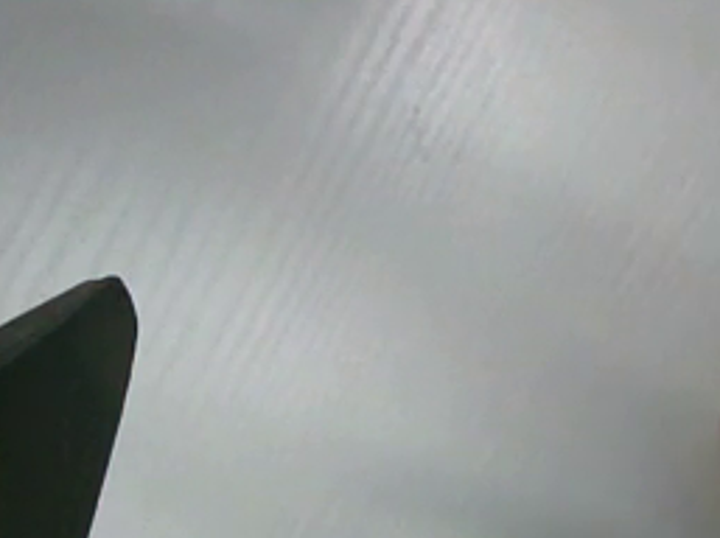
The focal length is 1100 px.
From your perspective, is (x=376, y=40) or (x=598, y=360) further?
(x=598, y=360)

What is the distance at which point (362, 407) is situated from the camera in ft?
0.858

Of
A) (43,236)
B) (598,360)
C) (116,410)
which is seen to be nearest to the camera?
(116,410)

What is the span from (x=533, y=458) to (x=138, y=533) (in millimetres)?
97

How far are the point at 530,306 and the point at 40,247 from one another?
11.1 centimetres

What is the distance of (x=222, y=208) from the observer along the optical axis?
23.3 centimetres

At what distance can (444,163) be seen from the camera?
0.793ft

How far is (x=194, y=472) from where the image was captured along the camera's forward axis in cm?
25.7

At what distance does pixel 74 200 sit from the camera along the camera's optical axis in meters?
0.224

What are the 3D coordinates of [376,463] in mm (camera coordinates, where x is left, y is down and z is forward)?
(-5, 46, 269)

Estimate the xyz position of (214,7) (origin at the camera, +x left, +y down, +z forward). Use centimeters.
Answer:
(2.8, -5.1, 21.6)

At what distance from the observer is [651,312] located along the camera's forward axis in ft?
0.897

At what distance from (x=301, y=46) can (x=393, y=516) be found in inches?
4.75

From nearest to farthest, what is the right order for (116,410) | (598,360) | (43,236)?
1. (116,410)
2. (43,236)
3. (598,360)

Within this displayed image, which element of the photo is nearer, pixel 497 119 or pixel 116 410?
pixel 116 410

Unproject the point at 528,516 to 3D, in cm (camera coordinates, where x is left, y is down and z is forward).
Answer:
(-4.4, 6.4, 28.9)

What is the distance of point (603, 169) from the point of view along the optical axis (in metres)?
0.253

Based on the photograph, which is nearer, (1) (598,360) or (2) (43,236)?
(2) (43,236)

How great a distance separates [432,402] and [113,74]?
108mm

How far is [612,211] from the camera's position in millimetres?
258

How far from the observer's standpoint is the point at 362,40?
0.742 ft

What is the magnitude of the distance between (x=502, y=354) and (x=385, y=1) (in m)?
0.092

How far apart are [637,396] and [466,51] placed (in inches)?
4.18
